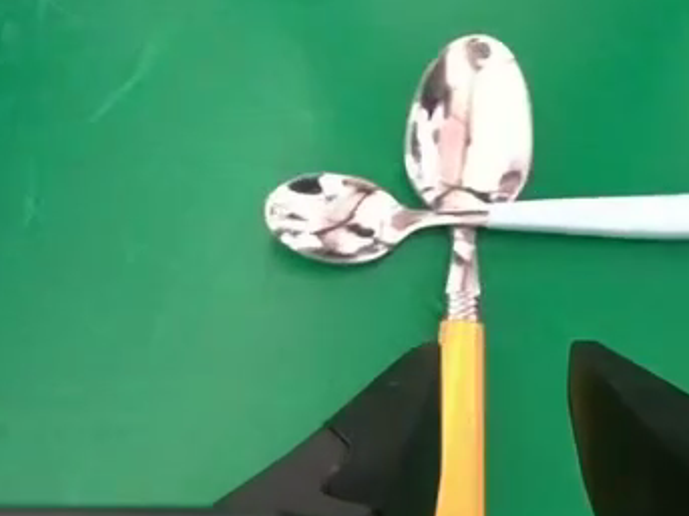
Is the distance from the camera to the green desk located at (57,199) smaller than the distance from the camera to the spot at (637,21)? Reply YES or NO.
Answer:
YES
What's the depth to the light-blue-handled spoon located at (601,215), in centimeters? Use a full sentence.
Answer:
Seen from the camera, the light-blue-handled spoon located at (601,215) lies at a depth of 20.3 cm.
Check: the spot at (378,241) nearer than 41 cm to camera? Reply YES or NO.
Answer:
YES
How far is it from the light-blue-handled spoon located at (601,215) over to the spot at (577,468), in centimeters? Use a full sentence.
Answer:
The direct distance between the light-blue-handled spoon located at (601,215) and the spot at (577,468) works out to 8.0 cm.
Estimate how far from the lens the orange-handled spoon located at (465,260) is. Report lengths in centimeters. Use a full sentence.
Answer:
The distance between the lens and the orange-handled spoon located at (465,260) is 20.0 cm.
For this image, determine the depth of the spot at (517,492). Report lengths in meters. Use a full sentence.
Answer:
The distance from the camera to the spot at (517,492) is 0.180 m.
